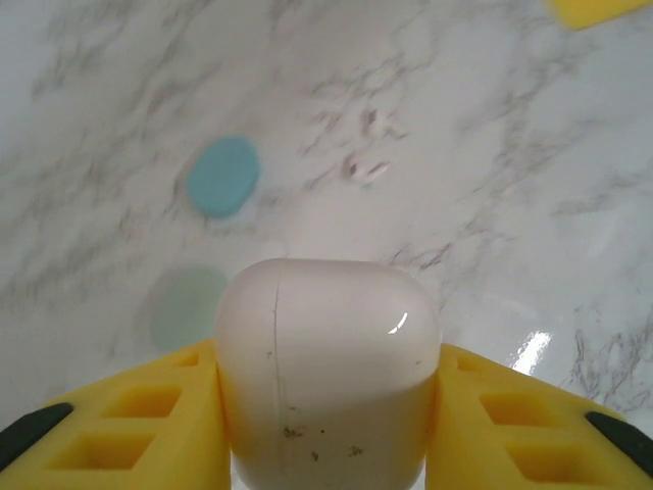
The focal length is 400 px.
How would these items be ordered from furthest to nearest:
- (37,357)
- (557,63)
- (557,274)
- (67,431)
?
(557,63)
(557,274)
(37,357)
(67,431)

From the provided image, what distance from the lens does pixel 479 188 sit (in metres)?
0.308

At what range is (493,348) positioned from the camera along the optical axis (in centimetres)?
27.7

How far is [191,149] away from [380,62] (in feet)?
0.564

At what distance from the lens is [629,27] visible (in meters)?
0.357

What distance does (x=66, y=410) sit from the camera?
0.189 ft

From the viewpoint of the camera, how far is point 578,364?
27.7 centimetres

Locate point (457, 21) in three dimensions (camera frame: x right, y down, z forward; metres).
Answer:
(0.118, -0.197, 0.349)

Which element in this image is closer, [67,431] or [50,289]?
[67,431]

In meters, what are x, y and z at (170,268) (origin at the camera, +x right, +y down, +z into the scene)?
(-0.108, 0.017, 0.280)

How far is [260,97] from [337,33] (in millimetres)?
91

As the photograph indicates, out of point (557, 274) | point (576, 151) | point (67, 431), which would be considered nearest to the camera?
point (67, 431)

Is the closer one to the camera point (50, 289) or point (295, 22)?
point (50, 289)

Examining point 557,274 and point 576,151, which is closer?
point 557,274

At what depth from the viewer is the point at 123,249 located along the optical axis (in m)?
0.282

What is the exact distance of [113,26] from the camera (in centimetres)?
33.0

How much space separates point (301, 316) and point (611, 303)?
31.1 centimetres

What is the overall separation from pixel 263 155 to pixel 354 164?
7.0cm

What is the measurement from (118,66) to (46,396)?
25.1cm

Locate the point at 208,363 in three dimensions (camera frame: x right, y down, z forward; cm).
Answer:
(-2.2, 2.2, 7.4)

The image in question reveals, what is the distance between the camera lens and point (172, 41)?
32.9cm

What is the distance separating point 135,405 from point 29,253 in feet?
0.908

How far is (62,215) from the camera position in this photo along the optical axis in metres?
0.286
